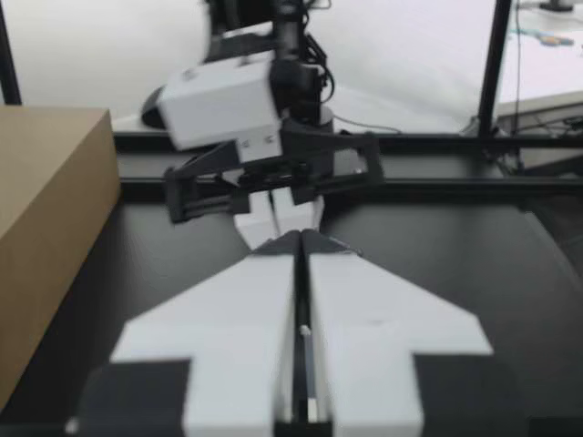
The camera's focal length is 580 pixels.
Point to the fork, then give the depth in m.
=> I can't find the fork in this picture.
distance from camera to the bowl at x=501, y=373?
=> I don't see any bowl in this image.
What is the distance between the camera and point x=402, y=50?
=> It's about 1.02 m away.
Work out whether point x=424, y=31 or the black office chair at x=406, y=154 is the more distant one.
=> I don't see a black office chair.
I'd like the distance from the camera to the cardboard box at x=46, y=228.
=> Looks like 0.53 m.
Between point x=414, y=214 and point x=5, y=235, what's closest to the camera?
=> That would be point x=5, y=235.
